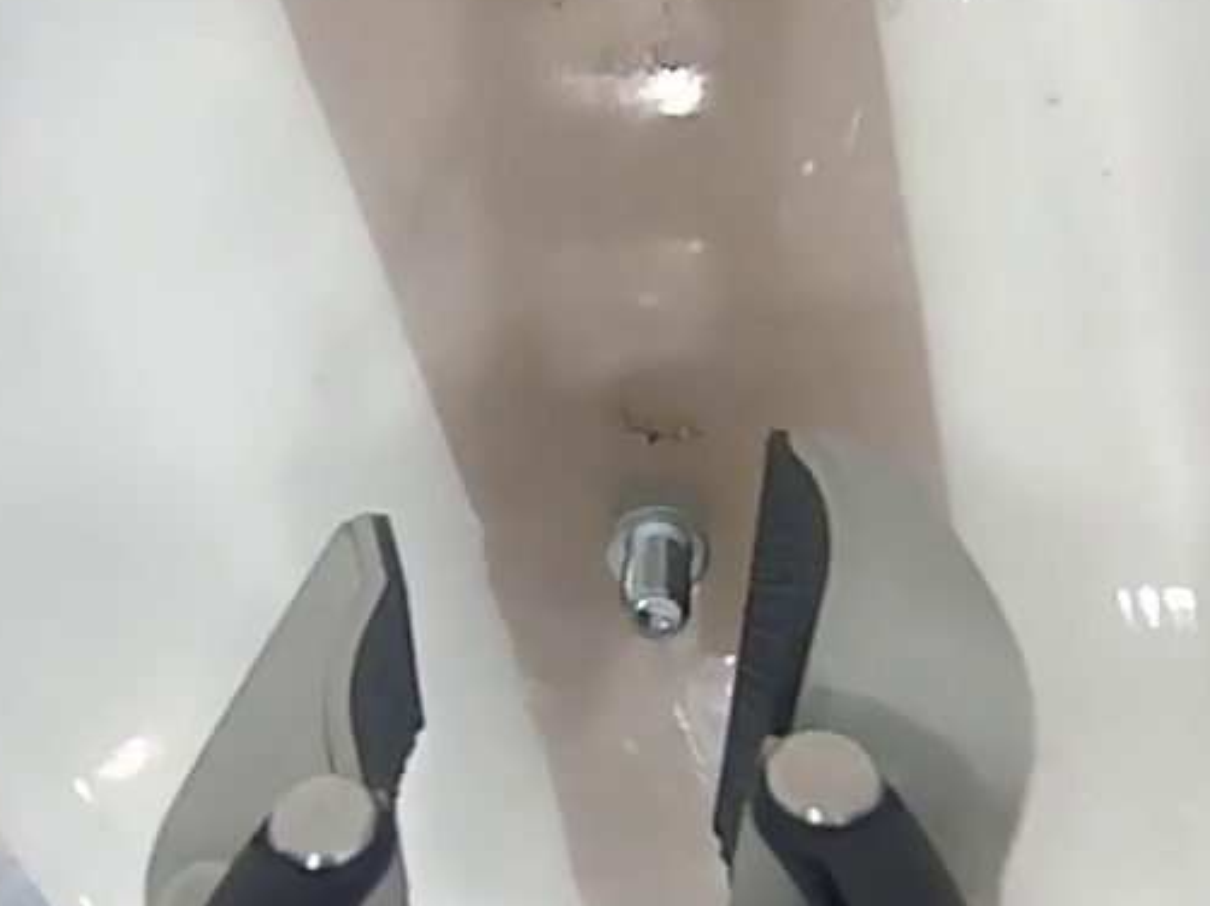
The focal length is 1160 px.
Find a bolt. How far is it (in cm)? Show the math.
Position in the image: (652, 577)
Edges: (656, 504), (656, 637)
Span in pixels = 637 - 504 = 133 px
Real span ≈ 1.7 cm
Depth = focal length * real span / span in pixels = 1160 * 1.7 / 133 = 14.8 cm
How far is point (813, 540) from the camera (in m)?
0.11
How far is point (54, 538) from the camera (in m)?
0.16
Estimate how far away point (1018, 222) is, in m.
0.13
